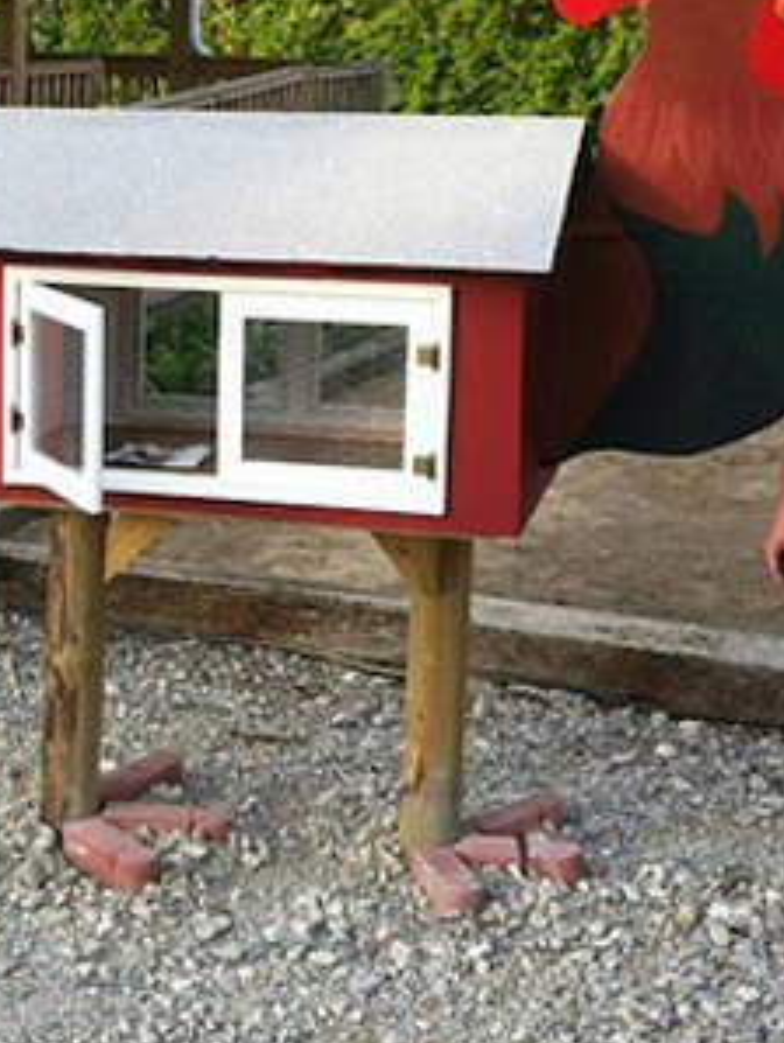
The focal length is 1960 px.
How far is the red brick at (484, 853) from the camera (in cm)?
431.6
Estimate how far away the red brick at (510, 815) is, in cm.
450.4
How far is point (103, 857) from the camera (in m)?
4.316
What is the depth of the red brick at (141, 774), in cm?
471.5
